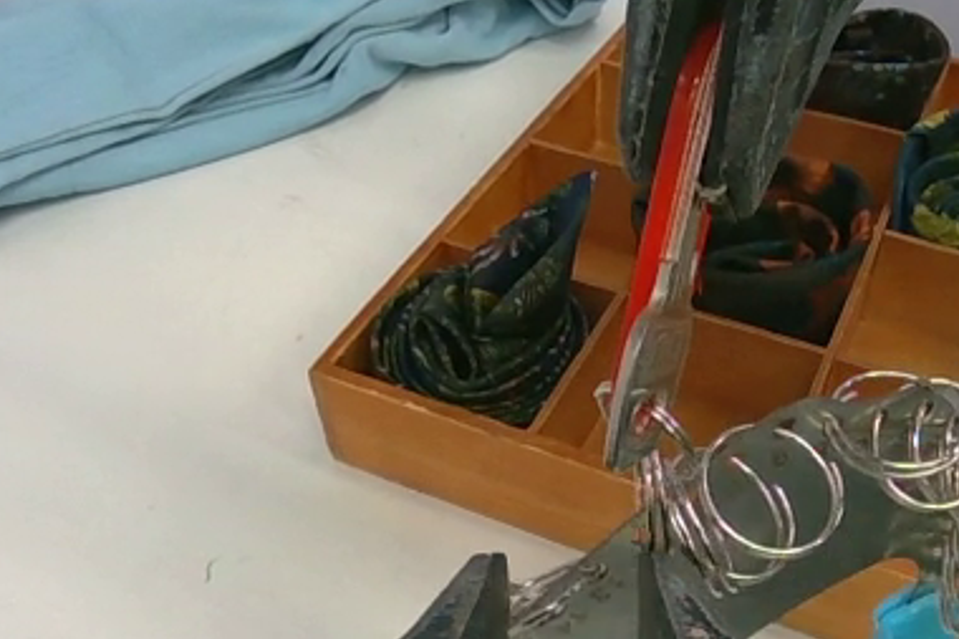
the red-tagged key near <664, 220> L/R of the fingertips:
Right.
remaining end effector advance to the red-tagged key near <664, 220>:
1.0 centimetres.
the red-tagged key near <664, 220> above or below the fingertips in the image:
Above.
